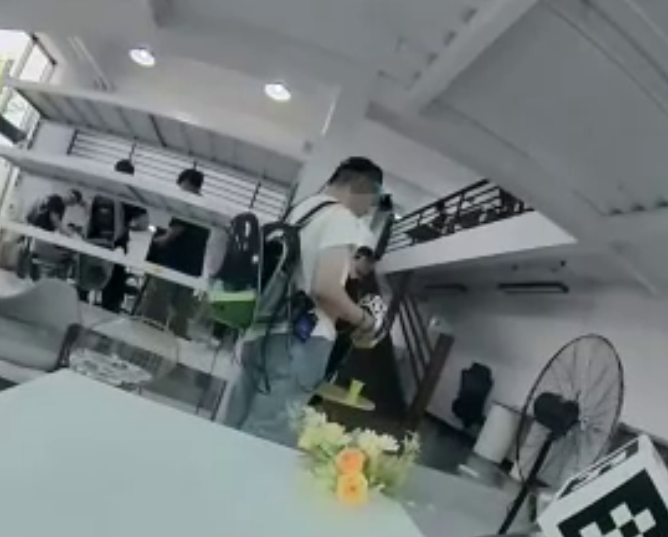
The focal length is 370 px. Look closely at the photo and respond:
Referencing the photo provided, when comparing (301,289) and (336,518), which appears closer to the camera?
(336,518)

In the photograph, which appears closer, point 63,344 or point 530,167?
point 63,344

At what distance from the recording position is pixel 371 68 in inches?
109.84

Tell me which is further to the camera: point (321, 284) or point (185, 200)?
point (185, 200)

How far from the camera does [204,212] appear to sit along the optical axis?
2156 mm

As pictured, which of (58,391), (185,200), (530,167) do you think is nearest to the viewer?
(58,391)

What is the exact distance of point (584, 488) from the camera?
0.520ft

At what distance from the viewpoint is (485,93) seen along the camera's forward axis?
2.615m

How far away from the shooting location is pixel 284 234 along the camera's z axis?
138.2cm

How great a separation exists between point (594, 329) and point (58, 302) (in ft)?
16.815

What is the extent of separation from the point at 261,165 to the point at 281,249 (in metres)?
1.246

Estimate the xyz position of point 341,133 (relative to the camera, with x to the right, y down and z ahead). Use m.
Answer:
(0.067, -0.947, 2.715)

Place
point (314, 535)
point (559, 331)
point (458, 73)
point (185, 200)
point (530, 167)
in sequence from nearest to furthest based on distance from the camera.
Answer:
point (314, 535)
point (185, 200)
point (458, 73)
point (530, 167)
point (559, 331)

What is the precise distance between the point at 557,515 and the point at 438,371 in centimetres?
482.5

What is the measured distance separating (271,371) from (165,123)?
164.8 cm

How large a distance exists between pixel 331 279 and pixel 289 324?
22.2 cm

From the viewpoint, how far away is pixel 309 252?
1.398 m

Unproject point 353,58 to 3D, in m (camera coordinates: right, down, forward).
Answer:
(0.181, -1.522, 2.746)

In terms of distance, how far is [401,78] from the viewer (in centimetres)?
281.1

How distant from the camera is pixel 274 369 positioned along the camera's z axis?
52.80 inches

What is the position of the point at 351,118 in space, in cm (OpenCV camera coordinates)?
(13.9, -105.7, 272.6)

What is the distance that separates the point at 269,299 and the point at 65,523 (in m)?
1.157

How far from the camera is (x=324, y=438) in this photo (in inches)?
20.60
